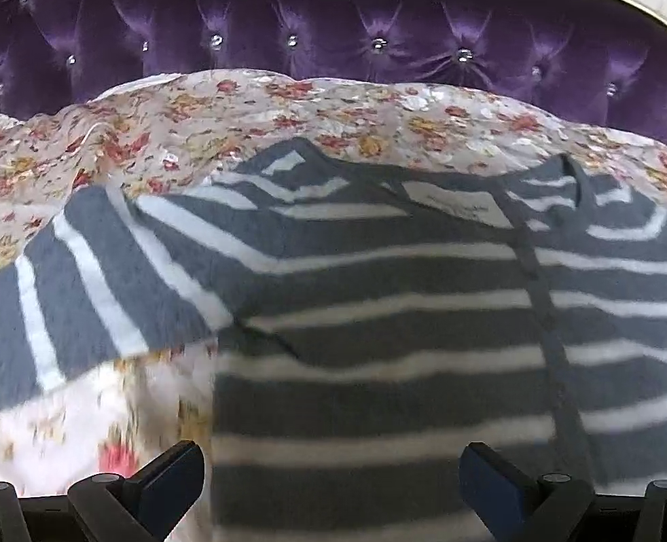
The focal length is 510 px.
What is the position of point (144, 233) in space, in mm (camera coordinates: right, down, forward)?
(-101, -22, 259)

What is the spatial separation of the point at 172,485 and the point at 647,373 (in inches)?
9.04

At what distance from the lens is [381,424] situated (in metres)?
0.203

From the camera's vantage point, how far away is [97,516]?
0.077 meters

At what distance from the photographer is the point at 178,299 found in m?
0.241

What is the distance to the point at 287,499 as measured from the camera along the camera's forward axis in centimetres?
18.1

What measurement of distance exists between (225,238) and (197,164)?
13.7 cm

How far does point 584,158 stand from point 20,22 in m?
0.677

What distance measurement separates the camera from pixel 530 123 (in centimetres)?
51.1

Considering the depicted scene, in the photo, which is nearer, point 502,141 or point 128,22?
point 502,141

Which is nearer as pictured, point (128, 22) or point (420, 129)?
point (420, 129)

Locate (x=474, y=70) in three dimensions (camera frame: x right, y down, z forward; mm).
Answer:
(158, -232, 531)

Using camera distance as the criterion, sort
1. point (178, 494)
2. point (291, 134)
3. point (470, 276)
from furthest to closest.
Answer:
point (291, 134) → point (470, 276) → point (178, 494)

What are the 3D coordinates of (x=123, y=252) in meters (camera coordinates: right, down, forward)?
(-0.111, -0.012, 0.253)

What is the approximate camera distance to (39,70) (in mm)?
539

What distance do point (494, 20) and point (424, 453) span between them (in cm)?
49.2

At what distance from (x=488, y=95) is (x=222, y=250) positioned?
1.290 feet

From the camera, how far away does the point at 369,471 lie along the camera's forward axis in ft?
0.623

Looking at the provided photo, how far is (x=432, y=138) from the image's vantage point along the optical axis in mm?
442

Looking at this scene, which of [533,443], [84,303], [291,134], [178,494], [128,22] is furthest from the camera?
[128,22]

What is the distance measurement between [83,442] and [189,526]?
0.067 metres

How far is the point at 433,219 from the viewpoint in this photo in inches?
12.01

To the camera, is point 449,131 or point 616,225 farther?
point 449,131
